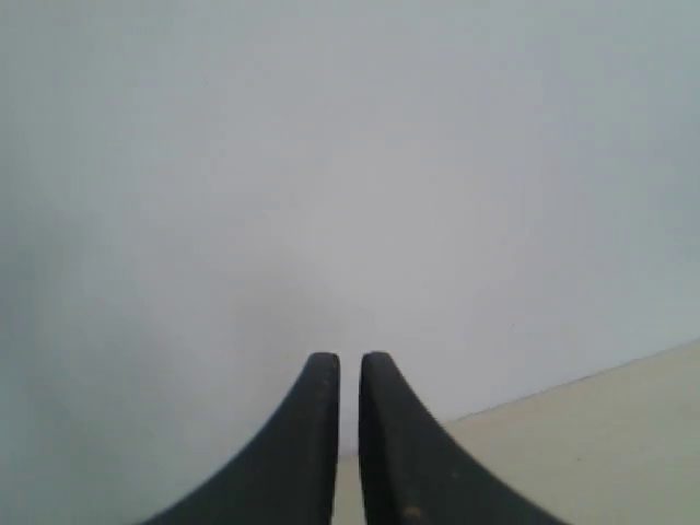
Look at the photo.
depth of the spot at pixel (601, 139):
58.1 centimetres.
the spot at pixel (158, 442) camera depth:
74.9 centimetres.
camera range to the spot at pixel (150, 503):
78.1 centimetres.
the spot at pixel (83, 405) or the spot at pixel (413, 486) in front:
The spot at pixel (413, 486).
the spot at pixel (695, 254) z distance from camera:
60.7 centimetres.
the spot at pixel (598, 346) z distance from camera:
64.7 centimetres.
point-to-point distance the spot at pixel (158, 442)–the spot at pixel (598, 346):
59.0 centimetres.
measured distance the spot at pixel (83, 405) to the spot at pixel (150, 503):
17.5 centimetres.
